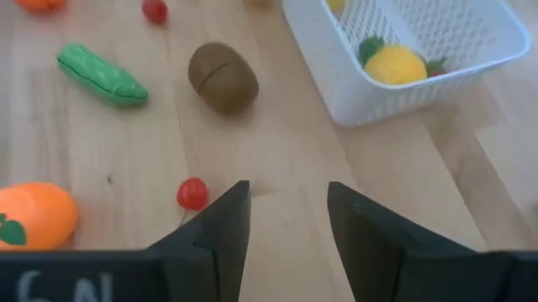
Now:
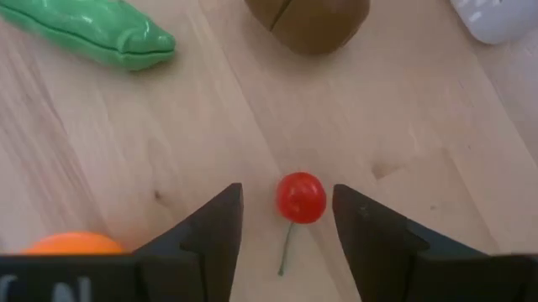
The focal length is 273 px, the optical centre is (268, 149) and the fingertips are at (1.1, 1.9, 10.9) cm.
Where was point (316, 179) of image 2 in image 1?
[204, 185]
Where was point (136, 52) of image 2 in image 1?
[121, 95]
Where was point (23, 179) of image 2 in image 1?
[35, 157]
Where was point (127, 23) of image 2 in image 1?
[121, 80]
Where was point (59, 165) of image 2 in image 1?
[58, 153]
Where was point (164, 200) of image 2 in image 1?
[113, 184]
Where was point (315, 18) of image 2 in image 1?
[222, 90]
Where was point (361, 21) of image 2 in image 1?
[254, 96]
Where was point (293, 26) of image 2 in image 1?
[212, 93]
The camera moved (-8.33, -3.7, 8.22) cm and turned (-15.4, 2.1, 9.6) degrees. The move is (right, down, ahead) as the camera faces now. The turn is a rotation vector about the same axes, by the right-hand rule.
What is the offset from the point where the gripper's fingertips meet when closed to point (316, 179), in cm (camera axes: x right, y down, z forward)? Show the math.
Same point in image 1: (204, 185)
Lens distortion: small
Without the rotation = (204, 185) rotated by (15.4, -2.1, -9.6) degrees = (194, 123)
Parallax in x = 194 - 316 = -122 px
Pixels from centre = 194 - 268 = -74 px
Depth = (focal length × move right - pixels from centre × move ahead) / parallax = (273 × (-8.33) - (-74) × 8.22) / (-122) = (-2274.09 - (-608.28)) / (-122) = -1665.81 / (-122) = 13.7 cm
Right of the camera = (x - centre x) × depth / focal length = (316 - 268) × 13.7 / 273 = 2.4 cm
Down from the camera = (y - centre y) × depth / focal length = (179 - 149) × 13.7 / 273 = 1.5 cm
From the fingertips = (right, down, depth) - fingertips = (2.4, 1.5, 13.7) - (1.1, 1.9, 10.9) = (1.3, -0.4, 2.8) cm
Is that point where the fingertips would close? no
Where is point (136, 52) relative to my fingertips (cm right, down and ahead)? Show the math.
Same point in image 1: (121, 95)
Lens distortion: small
Without the rotation = (121, 95) rotated by (15.4, -2.1, -9.6) degrees = (80, 41)
Parallax in x = 80 - 136 = -56 px
Pixels from centre = 80 - 268 = -188 px
Depth = (focal length × move right - pixels from centre × move ahead) / parallax = (273 × (-8.33) - (-188) × 8.22) / (-56) = (-2274.09 - (-1545.36)) / (-56) = -728.73 / (-56) = 13.0 cm
Right of the camera = (x - centre x) × depth / focal length = (136 - 268) × 13.0 / 273 = -6.3 cm
Down from the camera = (y - centre y) × depth / focal length = (52 - 149) × 13.0 / 273 = -4.6 cm
From the fingertips = (right, down, depth) - fingertips = (-6.3, -4.6, 13.0) - (1.1, 1.9, 10.9) = (-7.4, -6.5, 2.1) cm
Is that point where the fingertips would close? no
